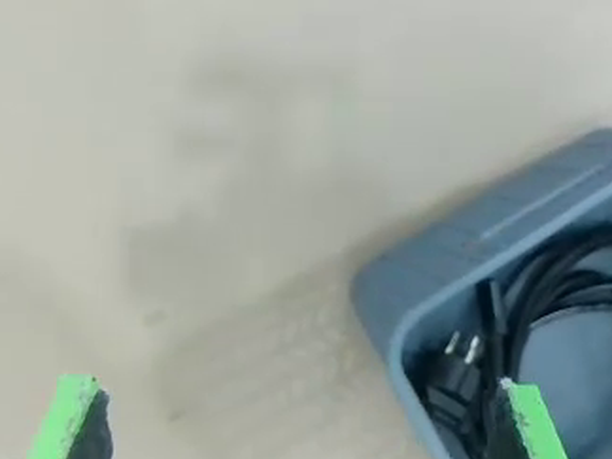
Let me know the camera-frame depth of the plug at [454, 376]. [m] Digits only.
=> 0.366
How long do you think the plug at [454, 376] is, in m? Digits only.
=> 0.054
